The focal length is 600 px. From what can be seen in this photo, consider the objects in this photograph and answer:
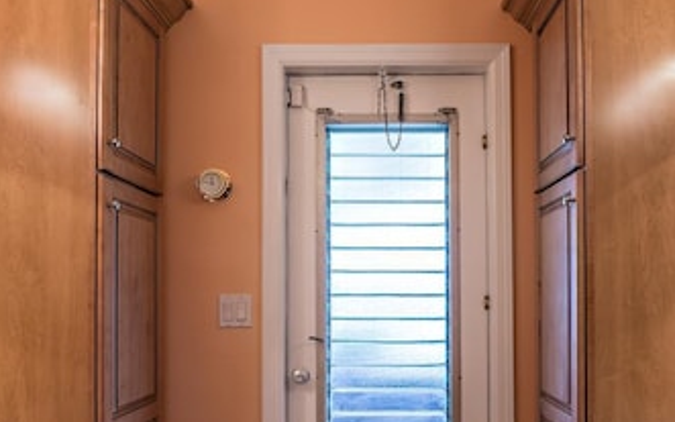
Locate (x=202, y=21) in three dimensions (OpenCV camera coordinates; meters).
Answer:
(-0.49, -0.69, 2.37)

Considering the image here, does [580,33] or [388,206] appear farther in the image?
[388,206]

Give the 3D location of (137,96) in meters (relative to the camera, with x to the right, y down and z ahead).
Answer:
(-0.65, -0.36, 2.08)

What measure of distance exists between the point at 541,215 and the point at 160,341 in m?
1.43

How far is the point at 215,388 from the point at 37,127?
1035 millimetres

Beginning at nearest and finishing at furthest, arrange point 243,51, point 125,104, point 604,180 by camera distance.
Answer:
point 604,180 → point 125,104 → point 243,51

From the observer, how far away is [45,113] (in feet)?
6.00

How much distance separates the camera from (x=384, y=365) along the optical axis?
2229mm

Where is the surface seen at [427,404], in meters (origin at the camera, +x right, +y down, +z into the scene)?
(0.34, 0.73, 2.19)

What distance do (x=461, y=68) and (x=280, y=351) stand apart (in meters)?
1.25

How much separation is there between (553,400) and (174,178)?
155 cm

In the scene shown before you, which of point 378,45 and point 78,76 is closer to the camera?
point 78,76

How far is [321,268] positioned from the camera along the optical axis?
2.28 metres

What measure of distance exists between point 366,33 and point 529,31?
0.60 meters

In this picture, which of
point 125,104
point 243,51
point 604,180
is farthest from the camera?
point 243,51

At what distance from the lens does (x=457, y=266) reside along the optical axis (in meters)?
2.23

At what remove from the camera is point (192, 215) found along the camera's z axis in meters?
2.28

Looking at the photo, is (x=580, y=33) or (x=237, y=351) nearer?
(x=580, y=33)

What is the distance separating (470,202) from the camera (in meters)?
2.26

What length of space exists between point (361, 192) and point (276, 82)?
51cm

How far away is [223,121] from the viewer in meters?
2.32

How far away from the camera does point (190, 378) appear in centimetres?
220

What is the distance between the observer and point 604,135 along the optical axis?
1.64 meters
